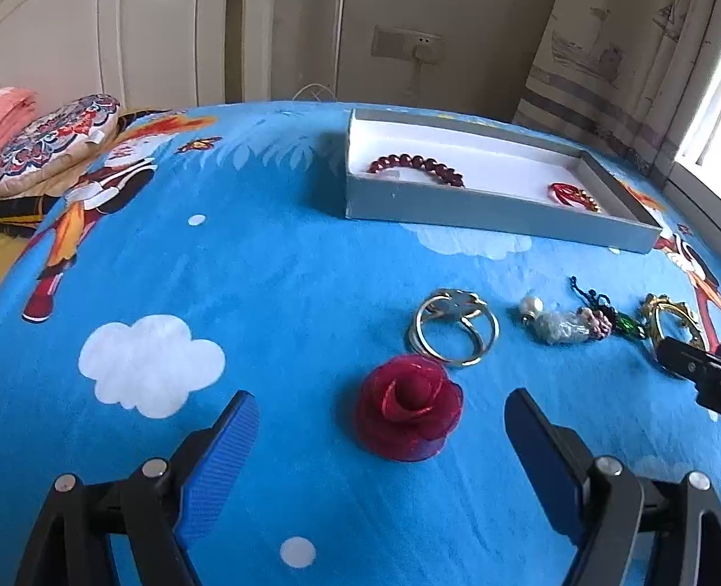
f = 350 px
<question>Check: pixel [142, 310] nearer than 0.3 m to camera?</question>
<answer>yep</answer>
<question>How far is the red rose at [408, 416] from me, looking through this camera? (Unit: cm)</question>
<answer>12.7</answer>
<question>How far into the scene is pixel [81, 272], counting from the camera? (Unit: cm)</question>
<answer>19.0</answer>
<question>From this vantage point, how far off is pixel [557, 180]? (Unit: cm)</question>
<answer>33.7</answer>
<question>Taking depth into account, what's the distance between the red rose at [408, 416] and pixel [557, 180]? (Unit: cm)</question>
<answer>33.8</answer>
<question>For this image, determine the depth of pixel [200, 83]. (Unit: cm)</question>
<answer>75.7</answer>
